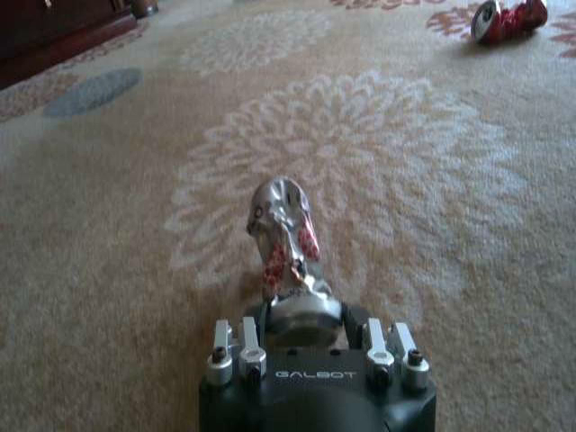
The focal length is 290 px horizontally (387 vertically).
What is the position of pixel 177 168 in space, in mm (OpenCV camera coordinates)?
(-166, -56, 430)

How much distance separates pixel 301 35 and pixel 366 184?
0.546 m

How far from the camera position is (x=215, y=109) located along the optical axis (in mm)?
548

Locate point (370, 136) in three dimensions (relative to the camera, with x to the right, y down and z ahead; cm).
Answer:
(10.8, -8.4, 39.5)

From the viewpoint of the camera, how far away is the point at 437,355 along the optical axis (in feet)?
0.660

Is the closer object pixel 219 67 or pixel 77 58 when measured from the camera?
pixel 219 67

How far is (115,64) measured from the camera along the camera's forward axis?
911 millimetres

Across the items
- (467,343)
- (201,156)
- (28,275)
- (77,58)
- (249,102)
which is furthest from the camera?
(77,58)

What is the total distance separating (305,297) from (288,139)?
27.7 cm

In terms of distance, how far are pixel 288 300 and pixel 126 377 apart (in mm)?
149

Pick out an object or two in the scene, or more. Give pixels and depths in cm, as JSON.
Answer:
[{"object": "crushed silver can", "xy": [286, 244], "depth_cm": 20.9}]

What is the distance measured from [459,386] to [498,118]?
0.302 m

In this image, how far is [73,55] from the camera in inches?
42.91

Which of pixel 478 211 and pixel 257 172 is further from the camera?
pixel 257 172

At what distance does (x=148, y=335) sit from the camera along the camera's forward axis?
9.95 inches

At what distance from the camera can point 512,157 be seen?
1.047 ft

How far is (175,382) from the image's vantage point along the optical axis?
0.221 meters

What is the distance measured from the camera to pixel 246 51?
75.9 cm
